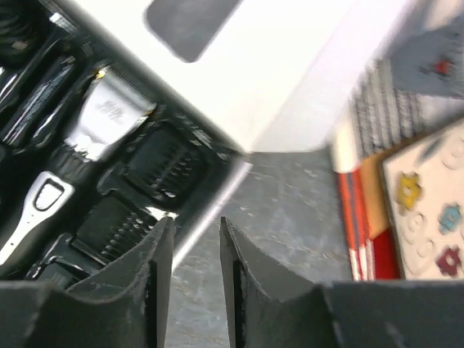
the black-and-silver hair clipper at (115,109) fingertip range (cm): 12
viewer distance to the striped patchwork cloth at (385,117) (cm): 33
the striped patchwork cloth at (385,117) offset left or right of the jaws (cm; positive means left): -20
